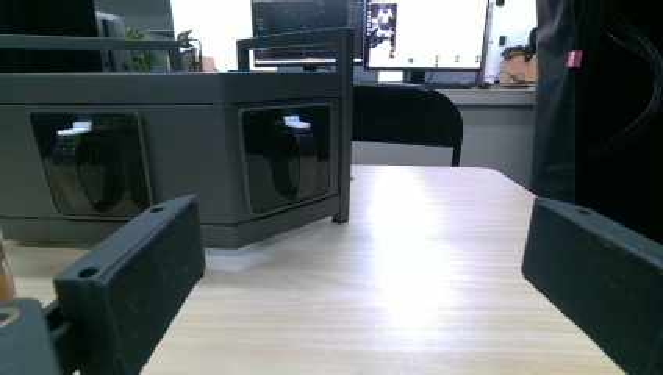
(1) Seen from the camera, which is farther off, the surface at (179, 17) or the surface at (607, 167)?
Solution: the surface at (179, 17)
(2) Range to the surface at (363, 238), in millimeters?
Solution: roughly 241 millimeters
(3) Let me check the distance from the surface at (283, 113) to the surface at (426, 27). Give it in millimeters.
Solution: roughly 1826 millimeters
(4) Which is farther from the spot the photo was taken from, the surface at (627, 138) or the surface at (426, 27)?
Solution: the surface at (426, 27)
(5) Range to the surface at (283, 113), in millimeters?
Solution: roughly 191 millimeters
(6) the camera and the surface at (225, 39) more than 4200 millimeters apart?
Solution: no
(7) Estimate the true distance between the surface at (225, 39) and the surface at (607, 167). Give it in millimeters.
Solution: roughly 2739 millimeters
